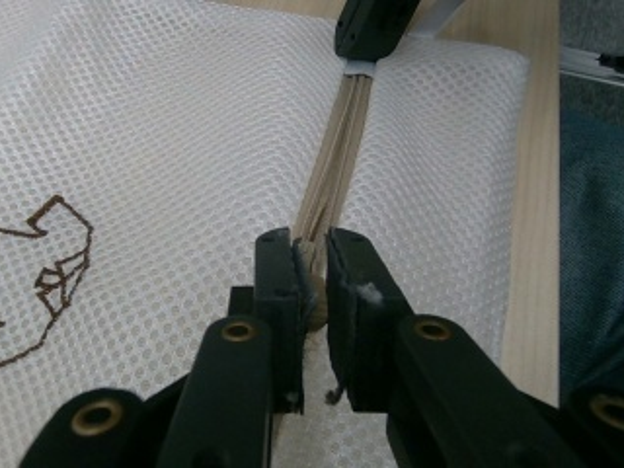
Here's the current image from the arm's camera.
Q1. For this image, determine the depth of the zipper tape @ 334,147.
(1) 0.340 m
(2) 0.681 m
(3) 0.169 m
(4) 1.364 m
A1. (3)

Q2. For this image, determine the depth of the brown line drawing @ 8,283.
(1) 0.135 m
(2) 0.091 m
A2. (1)

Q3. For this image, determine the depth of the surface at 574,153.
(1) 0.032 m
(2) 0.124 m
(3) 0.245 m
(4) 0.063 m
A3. (3)

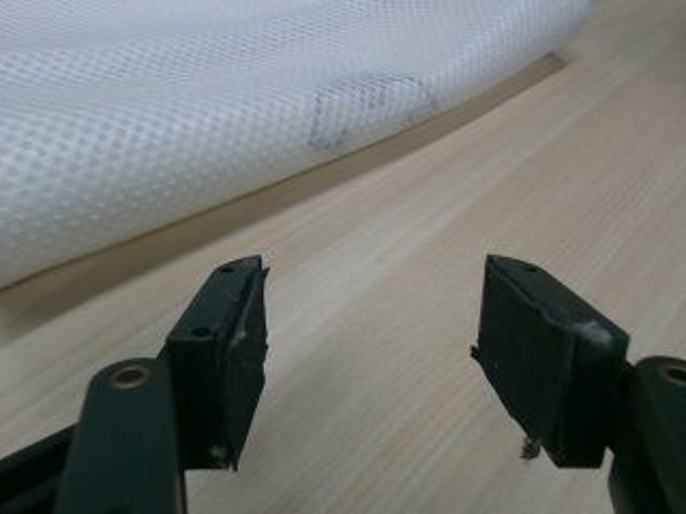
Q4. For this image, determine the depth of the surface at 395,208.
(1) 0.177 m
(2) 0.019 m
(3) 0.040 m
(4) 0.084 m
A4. (1)

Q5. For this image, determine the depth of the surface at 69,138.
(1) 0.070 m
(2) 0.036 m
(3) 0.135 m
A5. (3)

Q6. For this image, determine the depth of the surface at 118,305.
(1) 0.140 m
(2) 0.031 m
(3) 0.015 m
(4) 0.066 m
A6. (1)

